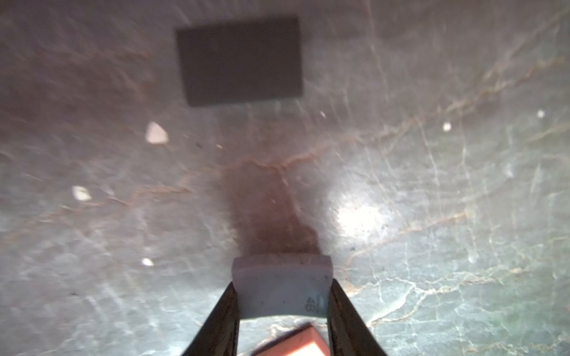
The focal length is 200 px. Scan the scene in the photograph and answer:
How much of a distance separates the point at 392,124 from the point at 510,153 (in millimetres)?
55

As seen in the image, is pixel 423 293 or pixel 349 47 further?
pixel 423 293

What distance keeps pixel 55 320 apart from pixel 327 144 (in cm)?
17.9

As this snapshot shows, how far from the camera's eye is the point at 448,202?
9.4 cm

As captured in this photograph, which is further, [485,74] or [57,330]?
[57,330]

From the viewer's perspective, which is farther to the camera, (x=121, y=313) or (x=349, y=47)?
(x=121, y=313)

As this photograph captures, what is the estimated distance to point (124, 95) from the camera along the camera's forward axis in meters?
0.084

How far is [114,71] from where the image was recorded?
0.082 m

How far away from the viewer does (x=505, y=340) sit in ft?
0.376

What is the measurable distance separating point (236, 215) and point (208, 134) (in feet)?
0.123

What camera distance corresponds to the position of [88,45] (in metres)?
0.080

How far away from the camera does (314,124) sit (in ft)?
0.282

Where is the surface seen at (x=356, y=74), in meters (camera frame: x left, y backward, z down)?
(-0.030, -0.081, -0.039)

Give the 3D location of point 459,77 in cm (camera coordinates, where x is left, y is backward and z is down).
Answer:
(-7.2, -8.1, -3.8)

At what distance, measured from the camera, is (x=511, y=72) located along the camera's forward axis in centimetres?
8.0

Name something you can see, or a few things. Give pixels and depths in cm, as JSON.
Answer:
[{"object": "grey stone-patterned floor", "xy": [432, 216], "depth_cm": 9.6}, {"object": "salmon-pink flat eraser", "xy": [293, 343], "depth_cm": 11.0}, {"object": "pale grey rectangular rubber eraser", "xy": [279, 296], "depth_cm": 8.5}]

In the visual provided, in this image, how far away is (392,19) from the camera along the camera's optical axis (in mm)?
76

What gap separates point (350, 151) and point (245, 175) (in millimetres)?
48
